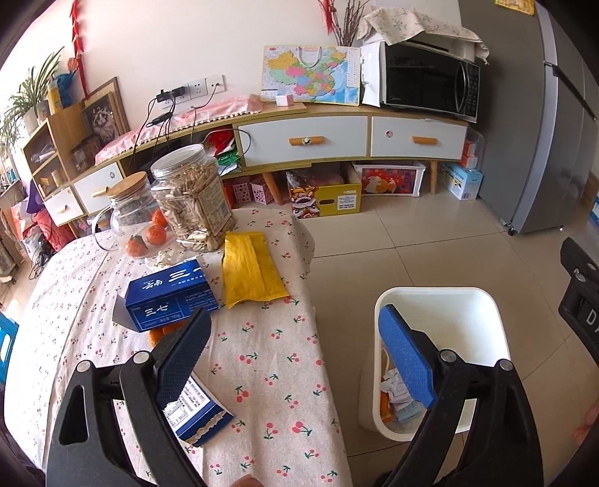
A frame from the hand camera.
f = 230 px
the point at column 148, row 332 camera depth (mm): 249
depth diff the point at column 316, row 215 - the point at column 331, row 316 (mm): 306
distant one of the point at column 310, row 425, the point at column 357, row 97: point at column 357, row 97
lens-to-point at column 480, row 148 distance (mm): 789
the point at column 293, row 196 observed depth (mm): 853
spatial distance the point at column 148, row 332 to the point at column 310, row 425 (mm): 231
